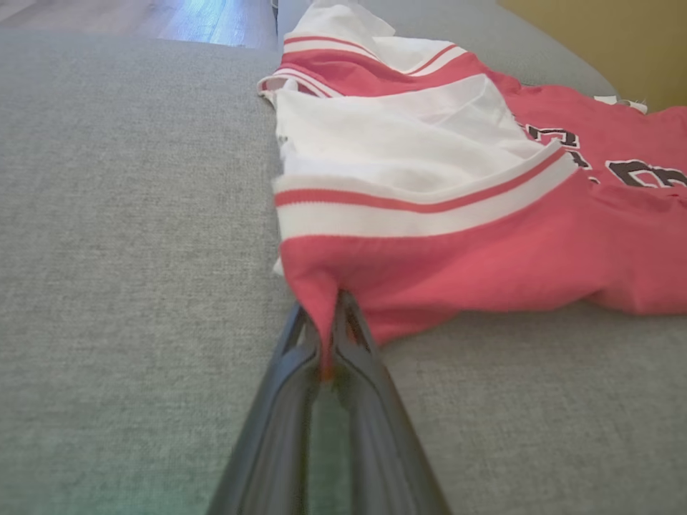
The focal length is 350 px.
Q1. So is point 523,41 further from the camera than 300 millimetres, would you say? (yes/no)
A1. Yes

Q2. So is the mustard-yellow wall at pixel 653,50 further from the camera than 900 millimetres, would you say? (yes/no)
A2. No

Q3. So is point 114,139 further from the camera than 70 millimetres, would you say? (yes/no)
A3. Yes

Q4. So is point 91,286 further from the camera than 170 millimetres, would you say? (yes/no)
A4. No

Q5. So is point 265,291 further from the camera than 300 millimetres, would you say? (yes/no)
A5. No

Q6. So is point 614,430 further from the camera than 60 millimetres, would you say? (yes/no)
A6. Yes

